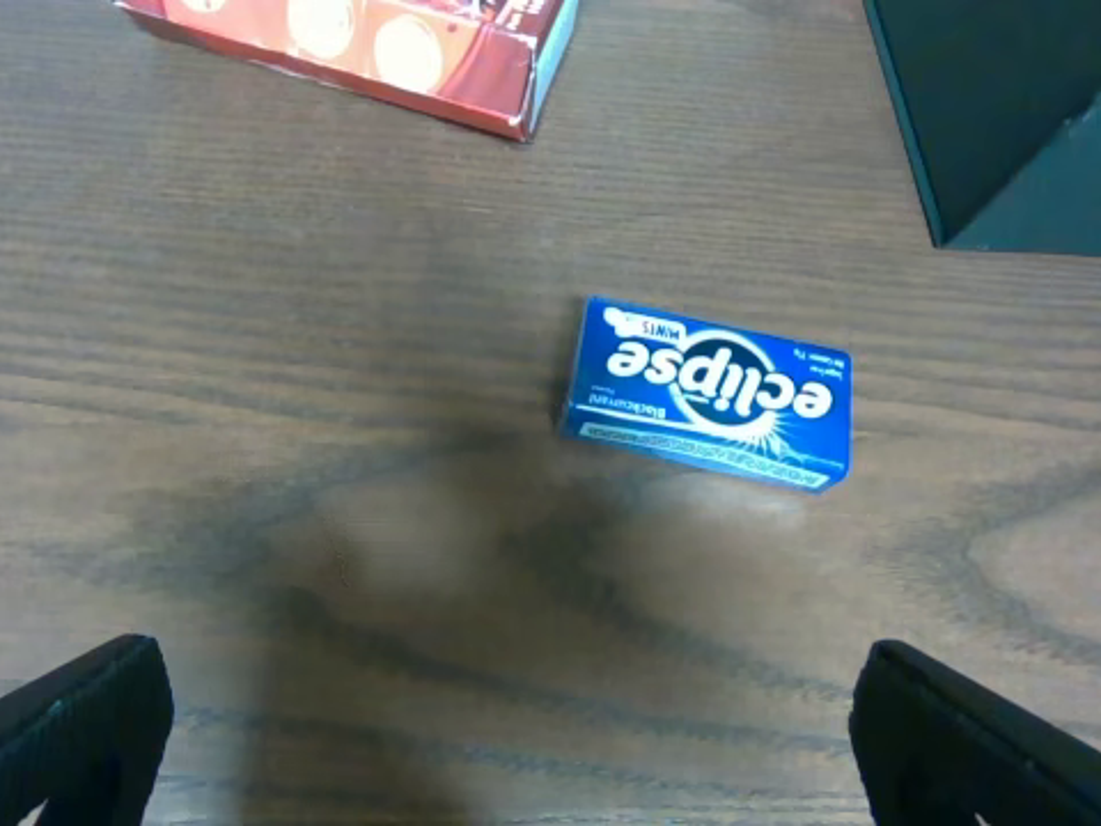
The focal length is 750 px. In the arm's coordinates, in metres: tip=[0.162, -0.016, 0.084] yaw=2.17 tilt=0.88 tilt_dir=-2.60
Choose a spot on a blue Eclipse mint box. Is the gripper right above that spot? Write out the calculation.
Blue Eclipse mint box: pixel (707, 393)
Spot straight below the gripper: (469, 712)
Gap right in the picture ≈ 0.059 m
Gap up in the picture ≈ 0.078 m
Picture right, in the arm's axes = (cos(yaw), sin(yaw)) = (cos(2.17), sin(2.17)) = (-0.564, 0.826)
Picture up, in the arm's axes = (-sin(yaw), cos(yaw)) = (-0.826, -0.564)
Move = gap right * picture right + gap up * picture up = 0.059 * (-0.564, 0.826) + 0.078 * (-0.826, -0.564) = (-0.098, 0.005) m
Goal = tip + move = (0.162, -0.016) + (-0.098, 0.005) = (0.064, -0.011) m
Distance to move = sqrt((-0.098)^2 + 0.005^2) = 0.098 m
Lined up (within 0.02 m)? 0.098 >= 0.02, so no
